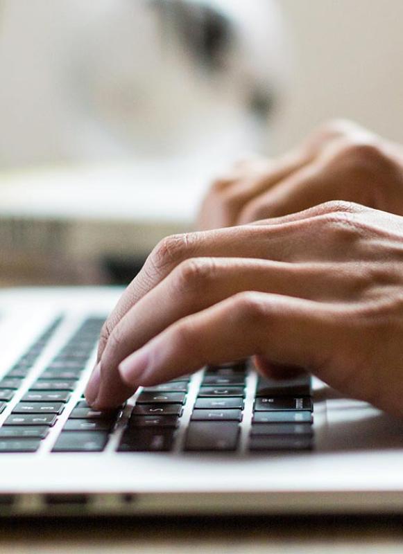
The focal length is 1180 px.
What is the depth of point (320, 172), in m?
0.448
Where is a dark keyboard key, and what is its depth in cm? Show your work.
Pixel: (281, 429)
Opposite edges: (250, 430), (312, 429)
Size in the image = sqrt((312 - 250)^2 + (430 - 429)^2) = 62 px
Actual size ≈ 1.6 cm
Depth = focal length * actual size / size in the image = 1180 * 1.6 / 62 = 30.5 cm
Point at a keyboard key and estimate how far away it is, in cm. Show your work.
Pixel: (280, 443)
Opposite edges: (249, 443), (312, 442)
Size in the image = sqrt((312 - 249)^2 + (443 - 442)^2) = 63 px
Actual size ≈ 1.6 cm
Depth = focal length * actual size / size in the image = 1180 * 1.6 / 63 = 30.0 cm
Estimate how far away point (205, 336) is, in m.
0.305
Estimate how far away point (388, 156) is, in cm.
44.6
